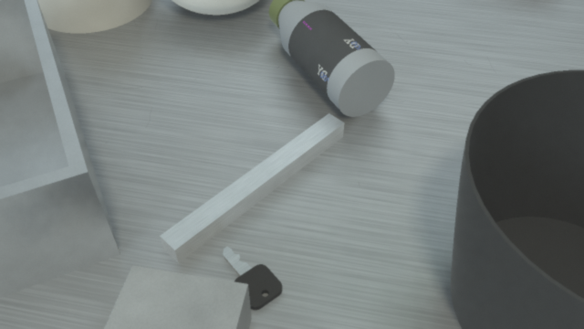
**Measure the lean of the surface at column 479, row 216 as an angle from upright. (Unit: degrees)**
5°

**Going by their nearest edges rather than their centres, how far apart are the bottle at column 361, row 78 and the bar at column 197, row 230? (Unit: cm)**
0.7 cm

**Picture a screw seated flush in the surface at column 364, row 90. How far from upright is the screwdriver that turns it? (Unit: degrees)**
90°

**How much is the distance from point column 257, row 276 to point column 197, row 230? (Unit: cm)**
4.3 cm

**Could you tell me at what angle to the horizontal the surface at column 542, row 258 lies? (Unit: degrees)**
0°

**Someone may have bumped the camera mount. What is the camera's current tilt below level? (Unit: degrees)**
47°

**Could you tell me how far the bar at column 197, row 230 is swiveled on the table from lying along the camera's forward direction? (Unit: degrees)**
44°

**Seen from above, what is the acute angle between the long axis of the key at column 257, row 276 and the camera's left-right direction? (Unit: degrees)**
51°

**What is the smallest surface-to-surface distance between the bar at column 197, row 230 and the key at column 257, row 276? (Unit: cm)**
1.2 cm

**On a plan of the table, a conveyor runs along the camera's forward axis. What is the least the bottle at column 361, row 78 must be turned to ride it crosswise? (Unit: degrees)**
61°

